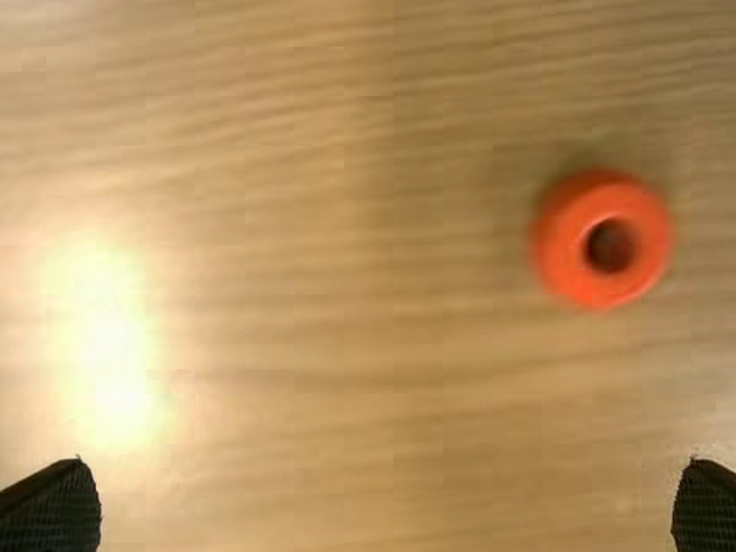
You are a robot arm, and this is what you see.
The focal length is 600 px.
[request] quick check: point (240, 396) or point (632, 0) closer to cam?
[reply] point (632, 0)
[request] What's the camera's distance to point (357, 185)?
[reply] ~18.9 centimeters
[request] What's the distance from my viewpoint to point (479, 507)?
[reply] ~22.1 centimeters
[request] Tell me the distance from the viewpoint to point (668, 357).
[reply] ~20.8 centimeters
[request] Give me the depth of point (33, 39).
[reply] ~17.4 centimeters
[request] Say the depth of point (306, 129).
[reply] ~18.3 centimeters
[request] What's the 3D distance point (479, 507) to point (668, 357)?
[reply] ~8.7 centimeters
